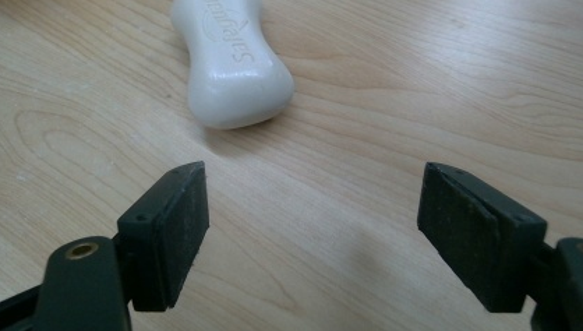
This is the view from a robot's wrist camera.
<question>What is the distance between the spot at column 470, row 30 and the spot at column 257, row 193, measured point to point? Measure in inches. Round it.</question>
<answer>7 in.</answer>
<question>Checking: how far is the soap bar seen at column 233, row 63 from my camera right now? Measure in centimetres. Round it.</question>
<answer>14 cm.</answer>
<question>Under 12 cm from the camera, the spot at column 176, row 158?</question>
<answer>No.</answer>
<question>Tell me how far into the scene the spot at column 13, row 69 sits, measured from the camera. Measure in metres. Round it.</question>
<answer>0.17 m.</answer>
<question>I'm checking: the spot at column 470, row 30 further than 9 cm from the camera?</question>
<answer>Yes.</answer>
